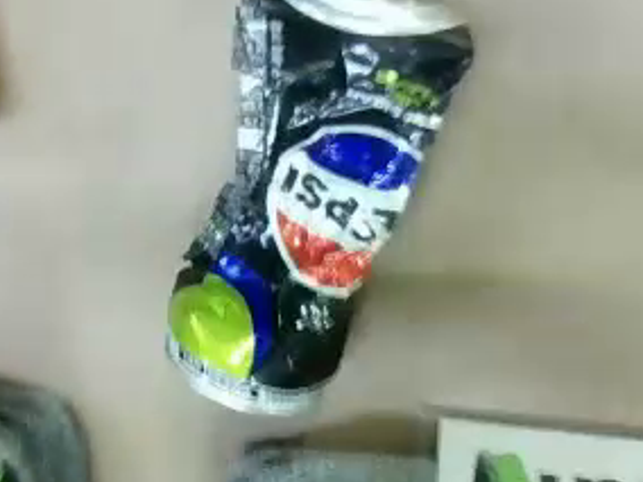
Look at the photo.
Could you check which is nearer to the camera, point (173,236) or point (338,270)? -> point (338,270)
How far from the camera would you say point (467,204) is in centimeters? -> 26.8
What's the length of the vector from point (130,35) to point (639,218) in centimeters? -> 18.2
